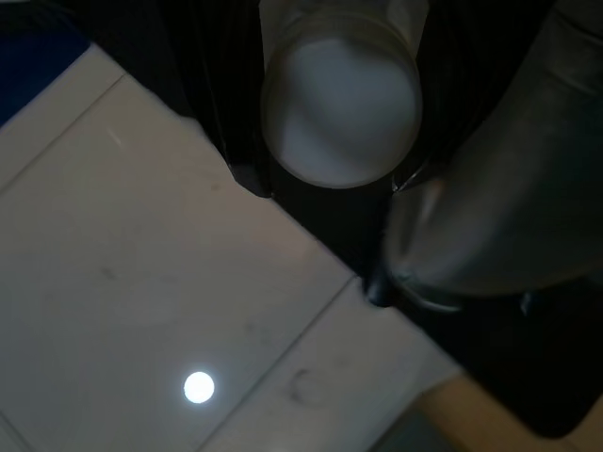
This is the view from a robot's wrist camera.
Prompt: In this picture, how far from the camera is pixel (290,60)?
Response: 7.5 centimeters

Prompt: I'd like to know the distance between pixel (290,60) and pixel (397,38).
Response: 2.2 centimeters

Prompt: What distance is pixel (339,103) from the camera at?
Response: 7.9 centimeters

Prompt: Is pixel (87,120) or pixel (309,55) the nearer one?
Response: Pixel (309,55)

Prompt: For this image, determine the depth of pixel (367,128).
Response: 8.2 centimeters

Prompt: camera to pixel (285,107) distance pls
Response: 8.1 centimeters

